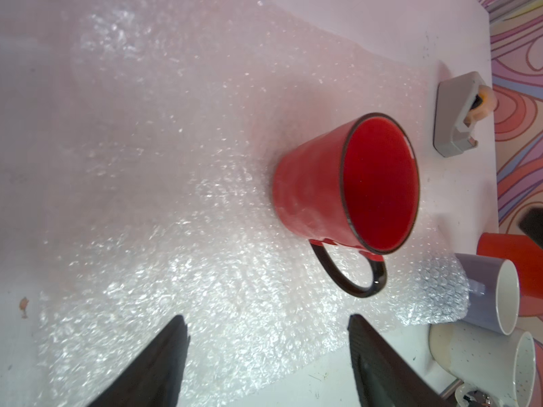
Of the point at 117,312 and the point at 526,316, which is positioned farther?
the point at 526,316

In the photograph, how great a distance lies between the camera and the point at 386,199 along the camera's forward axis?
7.52 inches

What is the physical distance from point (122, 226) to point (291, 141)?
0.16m

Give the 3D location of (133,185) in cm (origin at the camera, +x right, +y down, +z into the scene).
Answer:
(-9.3, -1.1, 15.1)

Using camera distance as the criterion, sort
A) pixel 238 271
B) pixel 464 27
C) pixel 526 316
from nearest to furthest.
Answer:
pixel 238 271, pixel 464 27, pixel 526 316

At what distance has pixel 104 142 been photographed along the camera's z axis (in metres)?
0.14

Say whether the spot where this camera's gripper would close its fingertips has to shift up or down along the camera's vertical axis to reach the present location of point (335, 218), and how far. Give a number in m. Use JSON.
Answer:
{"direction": "up", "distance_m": 0.040}

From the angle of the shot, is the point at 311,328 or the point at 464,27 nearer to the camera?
the point at 311,328

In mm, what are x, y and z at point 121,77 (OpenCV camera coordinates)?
(-101, -79, 148)

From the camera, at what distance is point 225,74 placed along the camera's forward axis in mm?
187

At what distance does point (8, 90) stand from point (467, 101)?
506 mm

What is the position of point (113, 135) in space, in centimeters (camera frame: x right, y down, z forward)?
(-10.4, -4.2, 14.5)

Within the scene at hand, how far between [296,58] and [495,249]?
0.50 metres

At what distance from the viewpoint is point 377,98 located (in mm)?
300

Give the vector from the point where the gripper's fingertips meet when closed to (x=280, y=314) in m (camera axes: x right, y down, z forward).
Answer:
(0.010, 0.047, 0.115)

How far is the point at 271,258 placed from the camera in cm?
20.8

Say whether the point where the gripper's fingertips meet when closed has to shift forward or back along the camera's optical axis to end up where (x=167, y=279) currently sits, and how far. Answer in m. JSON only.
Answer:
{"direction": "forward", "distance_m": 0.066}

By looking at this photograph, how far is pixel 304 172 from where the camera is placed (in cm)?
16.3

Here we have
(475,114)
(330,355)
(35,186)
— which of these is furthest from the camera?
(475,114)

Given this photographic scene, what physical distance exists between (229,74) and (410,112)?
28.8 cm

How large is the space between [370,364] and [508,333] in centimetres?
34.0

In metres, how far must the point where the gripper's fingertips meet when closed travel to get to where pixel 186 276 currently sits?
0.10

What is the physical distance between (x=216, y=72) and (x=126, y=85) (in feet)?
0.22

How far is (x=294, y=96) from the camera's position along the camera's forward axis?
0.738 ft

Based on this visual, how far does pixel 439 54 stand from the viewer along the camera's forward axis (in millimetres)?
399

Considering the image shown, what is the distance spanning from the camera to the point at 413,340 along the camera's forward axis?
0.33 metres

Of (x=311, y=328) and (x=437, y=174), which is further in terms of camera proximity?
(x=437, y=174)
